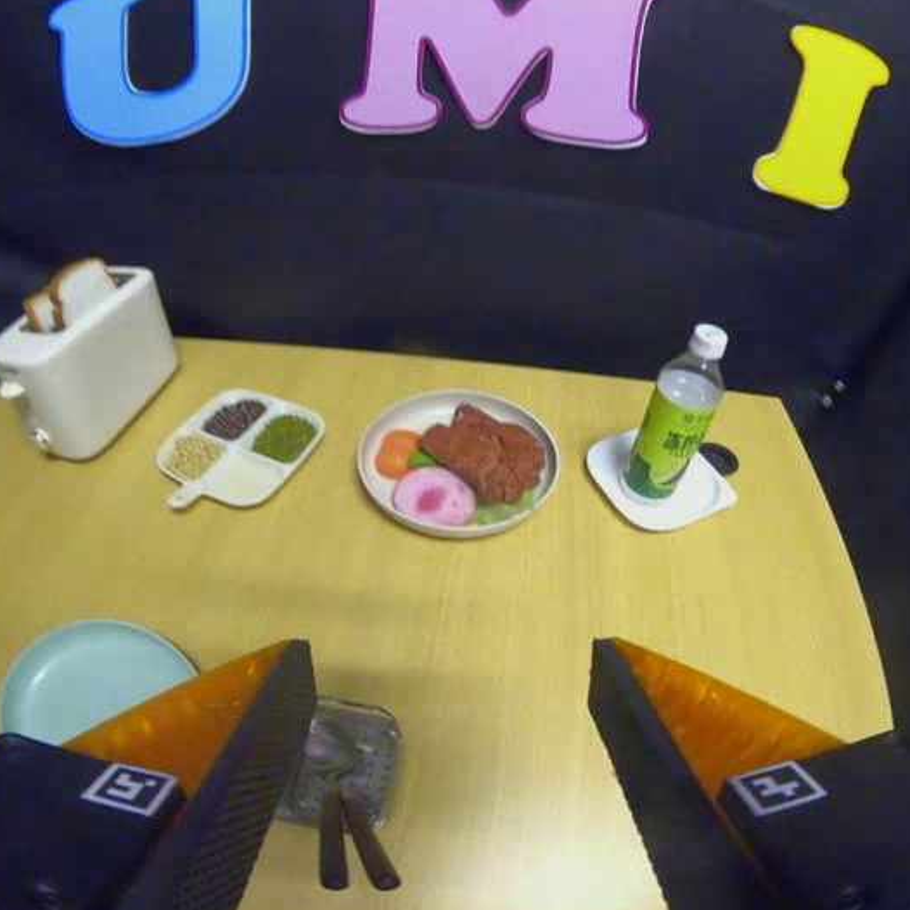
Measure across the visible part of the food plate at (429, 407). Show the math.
Actual span ~ 20.8 cm
Opposite edges: (357, 464), (559, 464)
Span in the image = 559 - 357 = 202 px
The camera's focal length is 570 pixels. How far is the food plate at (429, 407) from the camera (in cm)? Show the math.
Distance from the camera = focal length * actual span / span in the image = 570 * 20.8 / 202 = 58.7 cm
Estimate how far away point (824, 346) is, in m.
0.724
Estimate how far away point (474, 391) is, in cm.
70.9
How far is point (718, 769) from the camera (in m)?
0.077
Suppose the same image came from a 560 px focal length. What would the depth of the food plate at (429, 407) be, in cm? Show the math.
Distance from the camera = focal length * actual span / span in the image = 560 * 20.8 / 202 = 57.7 cm
